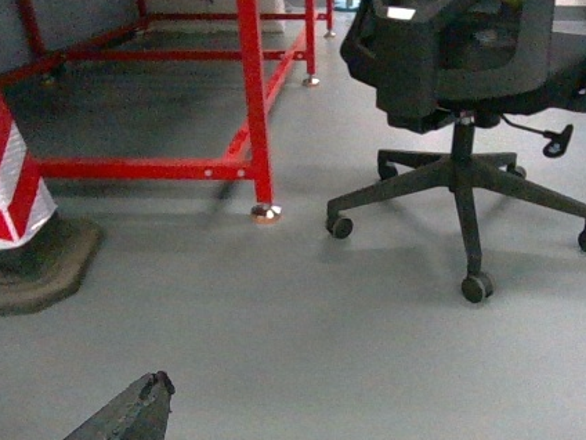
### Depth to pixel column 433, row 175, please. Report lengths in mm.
It's roughly 1297 mm from the lens.

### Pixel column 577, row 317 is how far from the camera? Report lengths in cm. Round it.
Around 102 cm.

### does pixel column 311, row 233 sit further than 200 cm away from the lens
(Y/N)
N

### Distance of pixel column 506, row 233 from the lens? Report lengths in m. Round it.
1.33 m.

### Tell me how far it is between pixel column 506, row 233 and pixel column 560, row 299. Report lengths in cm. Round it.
It comes to 28 cm.

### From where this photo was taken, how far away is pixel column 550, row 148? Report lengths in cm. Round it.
It's roughly 109 cm from the lens.

